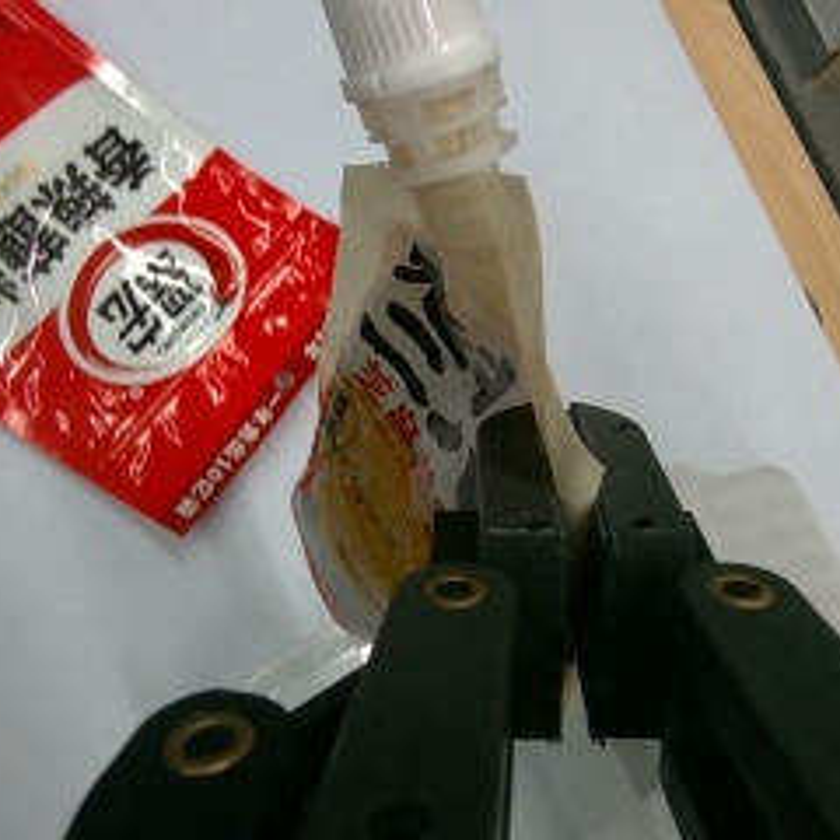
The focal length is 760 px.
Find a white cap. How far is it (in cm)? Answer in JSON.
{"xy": [411, 43], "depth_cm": 7.5}
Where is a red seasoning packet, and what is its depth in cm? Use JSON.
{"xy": [22, 222], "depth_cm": 31.2}
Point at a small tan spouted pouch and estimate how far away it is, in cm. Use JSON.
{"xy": [435, 337], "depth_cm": 11.0}
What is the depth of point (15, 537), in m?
0.284
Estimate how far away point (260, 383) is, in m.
0.326
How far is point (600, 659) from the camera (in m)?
0.081
